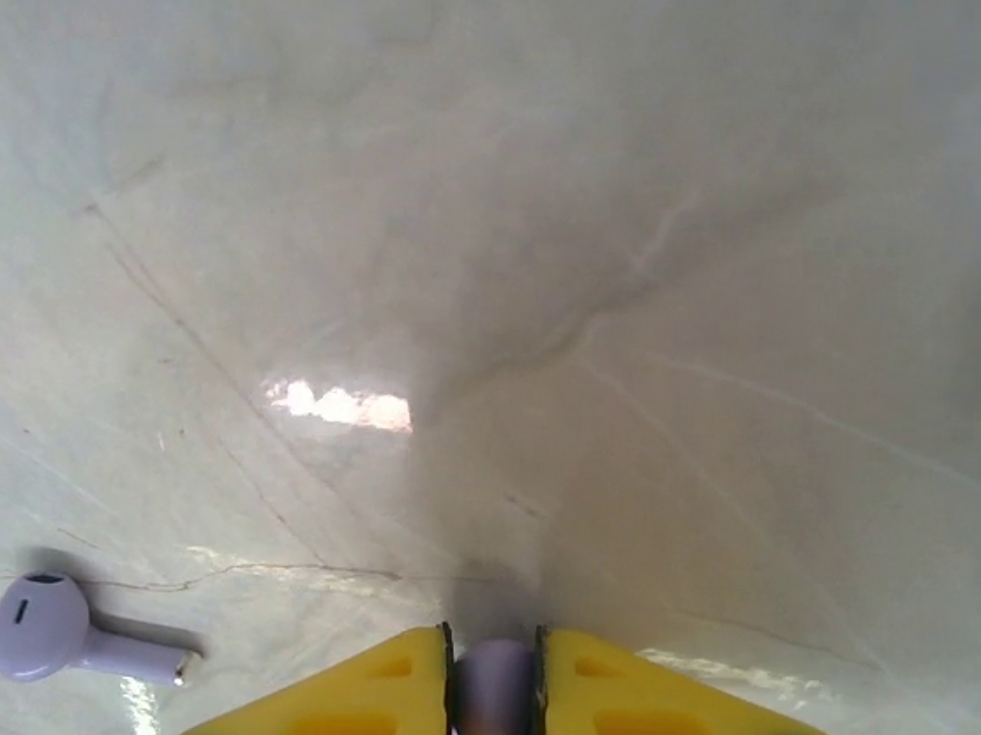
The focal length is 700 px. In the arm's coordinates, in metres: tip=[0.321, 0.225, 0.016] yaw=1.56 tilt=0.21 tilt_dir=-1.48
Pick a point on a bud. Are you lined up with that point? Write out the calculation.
Bud: at (494, 702)
Spot straight below the gripper: (494, 669)
Offset right in the picture ≈ 0.002 m
Offset up in the picture ≈ 0.005 m, after correcting for the viewing angle (in raw pixels, the point is below the landing spot)
Picture right, in the arm's axes = (cos(yaw), sin(yaw)) = (cos(1.56), sin(1.56)) = (0.011, 1.000)
Picture up, in the arm's axes = (-sin(yaw), cos(yaw)) = (-1.000, 0.011)
Move = offset right × picture right + offset up × picture up = 0.002 × (0.011, 1.000) + 0.005 × (-1.000, 0.011) = (-0.005, 0.002) m
Goal = tip + move = (0.321, 0.225) + (-0.005, 0.002) = (0.316, 0.227) m
Distance to move = √((-0.005)² + 0.002²) = 0.005 m
Lined up (within 0.02 m)? 0.005 < 0.02, so yes
